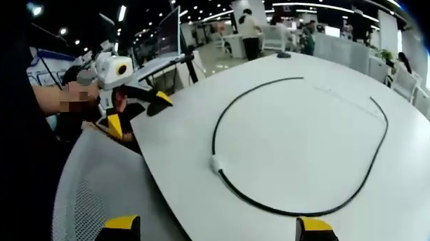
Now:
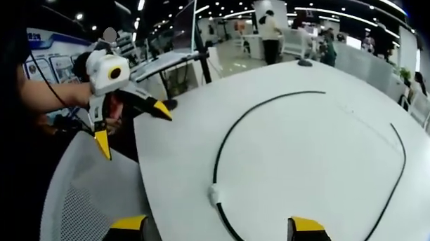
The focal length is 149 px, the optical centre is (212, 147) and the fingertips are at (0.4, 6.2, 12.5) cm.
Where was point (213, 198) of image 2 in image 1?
[215, 166]
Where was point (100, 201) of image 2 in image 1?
[109, 194]
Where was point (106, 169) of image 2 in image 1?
[113, 164]
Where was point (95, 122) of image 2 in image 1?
[107, 109]
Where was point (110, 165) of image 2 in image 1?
[116, 159]
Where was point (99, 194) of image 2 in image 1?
[108, 187]
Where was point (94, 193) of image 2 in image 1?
[103, 186]
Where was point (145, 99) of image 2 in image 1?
[148, 90]
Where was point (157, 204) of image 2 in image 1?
[164, 183]
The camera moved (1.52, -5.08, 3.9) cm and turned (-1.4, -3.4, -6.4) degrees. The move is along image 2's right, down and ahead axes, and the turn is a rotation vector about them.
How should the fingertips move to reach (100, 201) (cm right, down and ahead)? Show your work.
In image 1: (109, 194)
Lens distortion: too large to triangulate
Depth by eye: about 18.7 cm
Right of the camera: about -19.0 cm
Down from the camera: about 9.2 cm
Offset = (right, down, depth) - fingertips = (-19.0, 9.2, 18.7) - (0.4, 6.2, 12.5) = (-19.4, 3.0, 6.2) cm
Between the fingers? no
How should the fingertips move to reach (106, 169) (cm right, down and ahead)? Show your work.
In image 1: (113, 164)
Lens distortion: too large to triangulate
Depth by eye: about 24.1 cm
Right of the camera: about -21.1 cm
Down from the camera: about 4.5 cm
Offset = (right, down, depth) - fingertips = (-21.1, 4.5, 24.1) - (0.4, 6.2, 12.5) = (-21.5, -1.7, 11.6) cm
Between the fingers? no
